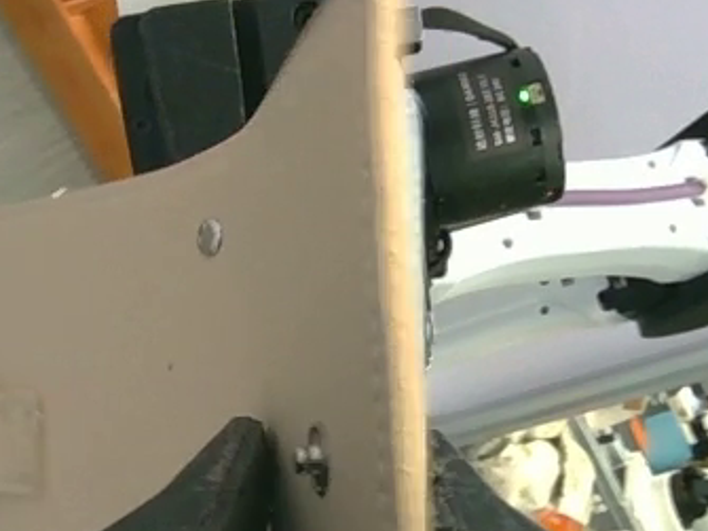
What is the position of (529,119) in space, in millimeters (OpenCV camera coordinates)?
(58, -48, 306)

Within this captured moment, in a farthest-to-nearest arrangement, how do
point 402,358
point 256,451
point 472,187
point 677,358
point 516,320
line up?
point 677,358 > point 516,320 > point 472,187 > point 256,451 > point 402,358

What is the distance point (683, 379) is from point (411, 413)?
2.913 ft

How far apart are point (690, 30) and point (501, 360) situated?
383 millimetres

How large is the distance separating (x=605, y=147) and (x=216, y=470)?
802 mm

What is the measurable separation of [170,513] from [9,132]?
1.985 ft

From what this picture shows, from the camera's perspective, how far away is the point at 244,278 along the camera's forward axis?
0.468ft

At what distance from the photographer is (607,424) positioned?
1.547 meters

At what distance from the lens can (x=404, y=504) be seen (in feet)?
0.322

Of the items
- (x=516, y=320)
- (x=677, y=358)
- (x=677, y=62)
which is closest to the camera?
(x=516, y=320)

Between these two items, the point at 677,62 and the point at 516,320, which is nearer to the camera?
the point at 516,320

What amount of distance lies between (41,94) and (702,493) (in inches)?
50.66

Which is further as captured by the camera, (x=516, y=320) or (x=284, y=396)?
(x=516, y=320)

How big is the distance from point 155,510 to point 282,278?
0.138 ft

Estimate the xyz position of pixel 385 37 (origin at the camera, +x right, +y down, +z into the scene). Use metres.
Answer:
(0.004, -0.026, 0.107)

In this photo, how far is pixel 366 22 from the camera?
10.8 centimetres

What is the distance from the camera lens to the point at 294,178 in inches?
4.96

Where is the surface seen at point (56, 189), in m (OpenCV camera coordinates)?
(-0.218, -0.055, 0.668)

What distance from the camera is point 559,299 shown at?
54.5 centimetres

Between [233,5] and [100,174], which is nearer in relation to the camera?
[233,5]

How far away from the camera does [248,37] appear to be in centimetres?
22.1

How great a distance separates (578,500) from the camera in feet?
3.575

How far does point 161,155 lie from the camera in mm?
223
